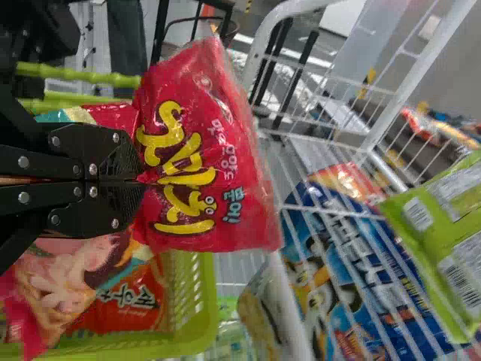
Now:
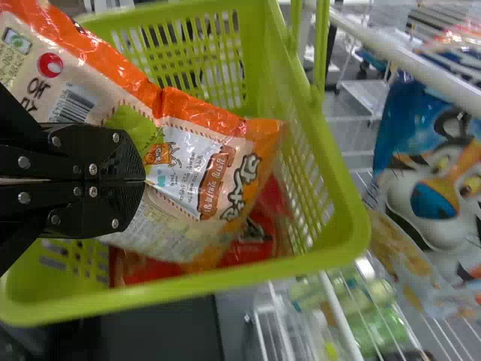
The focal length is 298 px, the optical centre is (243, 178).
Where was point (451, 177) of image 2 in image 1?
[306, 288]
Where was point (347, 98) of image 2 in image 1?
[291, 153]
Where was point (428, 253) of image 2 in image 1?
[279, 346]
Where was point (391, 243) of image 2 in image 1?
[259, 330]
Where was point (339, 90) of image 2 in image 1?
[286, 143]
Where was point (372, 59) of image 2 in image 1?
[321, 119]
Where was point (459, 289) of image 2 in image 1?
out of view
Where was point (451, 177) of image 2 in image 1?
[306, 289]
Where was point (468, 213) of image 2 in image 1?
[310, 322]
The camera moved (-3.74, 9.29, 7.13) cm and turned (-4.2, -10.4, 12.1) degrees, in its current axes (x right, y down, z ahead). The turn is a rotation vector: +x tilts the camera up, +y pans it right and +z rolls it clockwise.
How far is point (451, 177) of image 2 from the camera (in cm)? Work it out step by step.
Match in image 1: (306, 288)
Lens distortion: small
Corrected for the turn = (306, 288) rotated by (4.2, 10.4, -12.1) degrees = (384, 248)
Parallax in y = 248 − 177 = 71 px
Pixels from centre = 248 − 178 = 70 px
Depth = (focal length × move down − pixels from centre × move ahead) ÷ parallax = (298 × 9.29 − 70 × 7.13) ÷ 71 = (2768.42 − 499.1) ÷ 71 = 2269.32 ÷ 71 = 32.0 cm
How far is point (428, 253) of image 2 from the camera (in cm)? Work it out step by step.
Match in image 1: (279, 346)
Lens distortion: small
Corrected for the turn = (279, 346) rotated by (4.2, 10.4, -12.1) degrees = (366, 309)
Parallax in x = 366 − 428 = -62 px
Pixels from centre = 366 − 243 = 123 px
Depth = (focal length × move right − pixels from centre × move ahead) ÷ parallax = (298 × (-3.74) − 123 × 7.13) ÷ (-62) = (-1114.52 − 876.99) ÷ (-62) = -1991.51 ÷ (-62) = 32.1 cm
